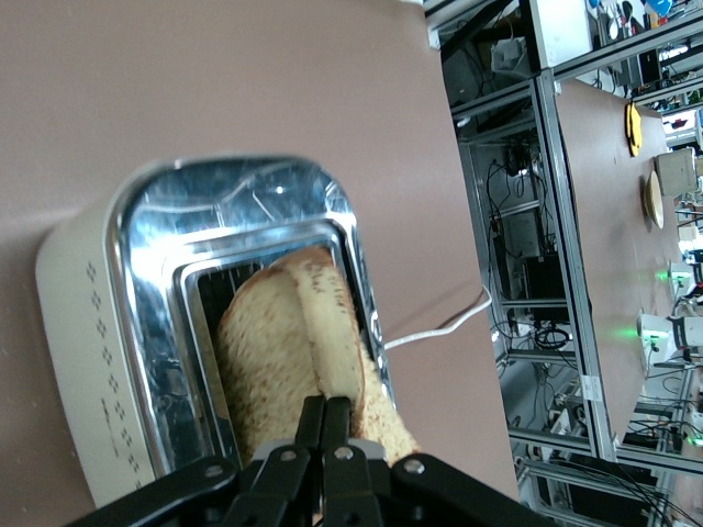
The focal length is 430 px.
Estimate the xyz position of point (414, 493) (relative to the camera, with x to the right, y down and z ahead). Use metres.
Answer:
(0.015, 0.055, 0.102)

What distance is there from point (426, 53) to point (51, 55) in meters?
0.550

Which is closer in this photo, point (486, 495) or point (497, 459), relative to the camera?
point (486, 495)

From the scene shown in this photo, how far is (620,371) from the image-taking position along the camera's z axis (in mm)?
1403

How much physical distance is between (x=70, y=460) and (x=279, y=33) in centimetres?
45.5

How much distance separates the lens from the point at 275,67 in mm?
467

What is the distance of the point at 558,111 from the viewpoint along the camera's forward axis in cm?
118.7

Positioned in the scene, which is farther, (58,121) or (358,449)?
(58,121)

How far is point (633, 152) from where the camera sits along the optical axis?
74.69 inches

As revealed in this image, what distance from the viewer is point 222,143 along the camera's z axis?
412 mm

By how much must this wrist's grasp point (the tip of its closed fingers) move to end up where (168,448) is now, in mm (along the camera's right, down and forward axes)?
(-68, 18, 16)

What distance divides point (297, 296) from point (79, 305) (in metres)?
0.124

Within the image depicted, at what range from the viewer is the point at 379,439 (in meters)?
0.164

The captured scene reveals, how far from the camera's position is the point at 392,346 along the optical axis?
1.857ft

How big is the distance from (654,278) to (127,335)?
236.1cm

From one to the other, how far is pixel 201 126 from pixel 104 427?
278 mm

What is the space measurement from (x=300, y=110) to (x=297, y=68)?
0.050 meters

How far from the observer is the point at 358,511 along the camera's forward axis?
87 millimetres

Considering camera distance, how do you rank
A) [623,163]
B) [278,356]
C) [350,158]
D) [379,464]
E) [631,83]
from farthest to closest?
[631,83] → [623,163] → [350,158] → [278,356] → [379,464]

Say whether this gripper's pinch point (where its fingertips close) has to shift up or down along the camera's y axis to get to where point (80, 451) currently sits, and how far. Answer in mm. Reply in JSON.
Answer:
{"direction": "down", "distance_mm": 66}

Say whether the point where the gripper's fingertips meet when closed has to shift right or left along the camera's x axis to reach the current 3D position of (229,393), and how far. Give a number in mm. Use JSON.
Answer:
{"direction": "left", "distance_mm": 47}

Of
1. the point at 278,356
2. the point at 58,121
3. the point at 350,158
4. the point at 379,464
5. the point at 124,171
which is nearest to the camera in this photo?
the point at 379,464

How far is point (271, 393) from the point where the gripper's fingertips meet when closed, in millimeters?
30

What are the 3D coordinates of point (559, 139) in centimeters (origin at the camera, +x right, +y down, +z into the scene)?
(58.2, -35.5, 119.4)

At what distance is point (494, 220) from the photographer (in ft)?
7.420

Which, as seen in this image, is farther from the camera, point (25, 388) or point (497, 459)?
point (497, 459)

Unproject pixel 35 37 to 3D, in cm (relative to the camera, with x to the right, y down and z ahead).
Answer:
(-23.3, -16.7, 30.9)
